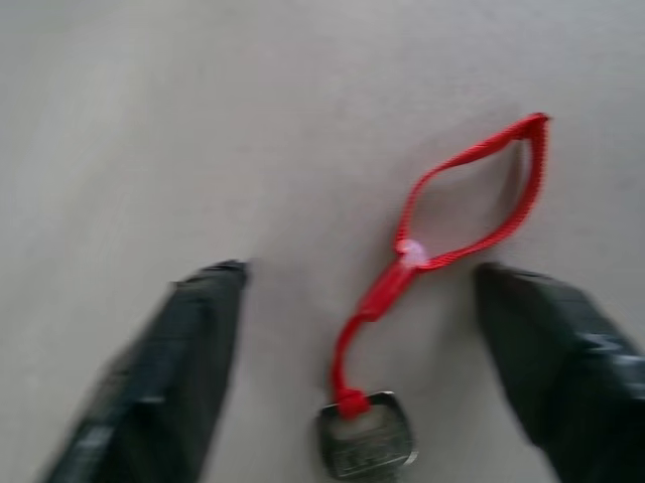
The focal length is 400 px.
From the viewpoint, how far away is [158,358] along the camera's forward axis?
6.3 centimetres

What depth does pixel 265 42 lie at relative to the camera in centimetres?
11.9

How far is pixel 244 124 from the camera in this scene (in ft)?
0.381

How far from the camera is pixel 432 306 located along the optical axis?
0.102 metres

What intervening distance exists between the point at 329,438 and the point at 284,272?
44mm

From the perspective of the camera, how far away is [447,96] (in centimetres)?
11.1

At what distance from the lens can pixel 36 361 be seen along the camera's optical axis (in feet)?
0.363

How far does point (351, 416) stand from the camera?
9.9cm

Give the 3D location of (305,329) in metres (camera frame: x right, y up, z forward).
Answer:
(-0.003, -0.023, 0.105)

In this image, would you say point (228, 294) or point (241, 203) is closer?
point (228, 294)

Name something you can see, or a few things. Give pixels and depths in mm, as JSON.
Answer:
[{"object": "red keychain", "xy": [442, 235], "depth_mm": 104}]

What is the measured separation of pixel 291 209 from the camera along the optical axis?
0.111 m

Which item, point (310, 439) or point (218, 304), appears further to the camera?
point (310, 439)

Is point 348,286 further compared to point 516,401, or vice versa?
point 348,286

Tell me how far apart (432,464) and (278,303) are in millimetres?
55

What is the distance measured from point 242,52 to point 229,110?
0.019 m

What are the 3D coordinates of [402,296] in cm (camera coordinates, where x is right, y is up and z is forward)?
(2.2, -1.4, 10.4)

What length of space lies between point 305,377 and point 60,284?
0.247ft
